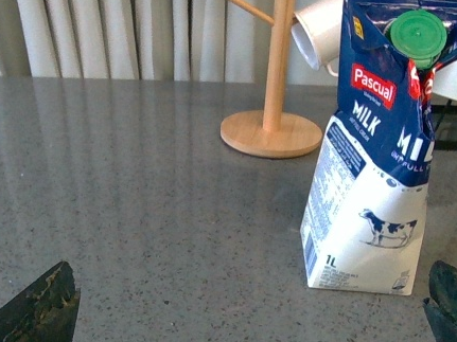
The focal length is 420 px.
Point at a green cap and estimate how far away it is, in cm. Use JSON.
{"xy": [417, 34], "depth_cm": 23.0}
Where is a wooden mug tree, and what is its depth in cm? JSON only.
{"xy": [268, 132], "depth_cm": 52.3}
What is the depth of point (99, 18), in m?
0.688
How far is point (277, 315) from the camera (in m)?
0.287
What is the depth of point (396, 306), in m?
0.298
